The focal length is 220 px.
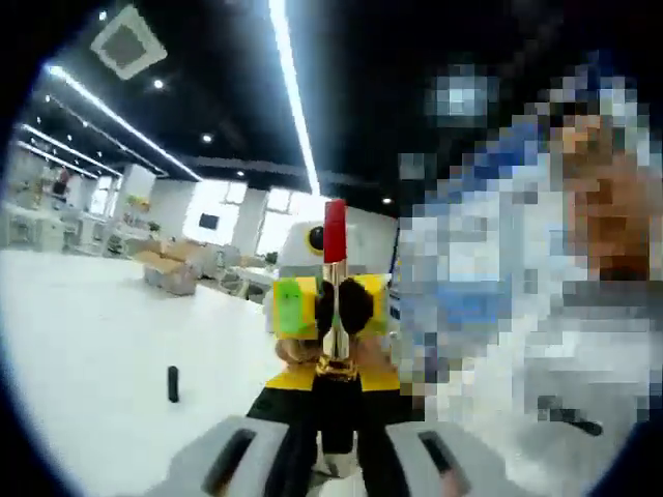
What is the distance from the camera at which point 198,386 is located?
25.4 centimetres

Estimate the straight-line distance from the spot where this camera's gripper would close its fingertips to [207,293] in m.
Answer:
0.908

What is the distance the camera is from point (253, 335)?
54.8cm

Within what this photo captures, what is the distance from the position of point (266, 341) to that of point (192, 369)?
0.849 ft

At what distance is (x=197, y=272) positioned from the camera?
29.94 inches

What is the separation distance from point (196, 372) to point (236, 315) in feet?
1.329

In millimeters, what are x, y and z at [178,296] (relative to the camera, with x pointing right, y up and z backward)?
(-581, -133, -646)

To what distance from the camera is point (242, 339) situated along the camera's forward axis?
1.668ft

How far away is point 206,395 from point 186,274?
1.967 ft

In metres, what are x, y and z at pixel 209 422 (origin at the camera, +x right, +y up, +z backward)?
(-0.164, -0.211, -0.188)

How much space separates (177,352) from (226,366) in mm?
108

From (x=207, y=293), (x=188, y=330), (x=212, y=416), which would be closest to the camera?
(x=212, y=416)

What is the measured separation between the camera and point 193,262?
72.6 centimetres

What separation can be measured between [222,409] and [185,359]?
0.496ft

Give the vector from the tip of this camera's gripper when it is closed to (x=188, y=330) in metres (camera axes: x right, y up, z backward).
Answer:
(-0.367, -0.124, -0.309)

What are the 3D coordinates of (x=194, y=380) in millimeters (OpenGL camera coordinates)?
(-235, -198, -265)

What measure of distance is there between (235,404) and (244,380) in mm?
76

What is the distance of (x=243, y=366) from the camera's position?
0.377m

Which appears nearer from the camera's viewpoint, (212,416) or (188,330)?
(212,416)

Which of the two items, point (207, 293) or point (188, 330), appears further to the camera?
point (207, 293)

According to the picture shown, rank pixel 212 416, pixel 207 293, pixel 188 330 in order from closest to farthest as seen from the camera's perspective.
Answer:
pixel 212 416, pixel 188 330, pixel 207 293

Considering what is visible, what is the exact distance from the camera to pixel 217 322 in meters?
0.558

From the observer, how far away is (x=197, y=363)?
31.6 centimetres

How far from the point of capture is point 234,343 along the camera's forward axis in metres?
0.467
